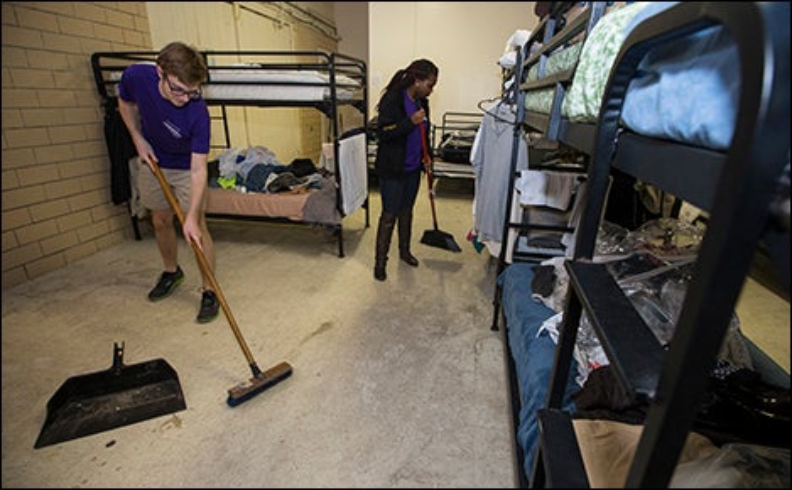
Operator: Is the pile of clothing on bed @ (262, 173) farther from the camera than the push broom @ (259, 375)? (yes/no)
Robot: yes
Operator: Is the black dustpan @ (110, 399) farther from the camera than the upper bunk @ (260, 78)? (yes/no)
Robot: no
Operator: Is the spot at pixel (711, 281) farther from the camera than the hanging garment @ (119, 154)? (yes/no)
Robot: no
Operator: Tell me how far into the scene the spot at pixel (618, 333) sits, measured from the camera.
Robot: 112.1 cm
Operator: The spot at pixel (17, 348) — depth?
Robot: 102.6 cm
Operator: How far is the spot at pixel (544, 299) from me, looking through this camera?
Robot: 207.9 cm
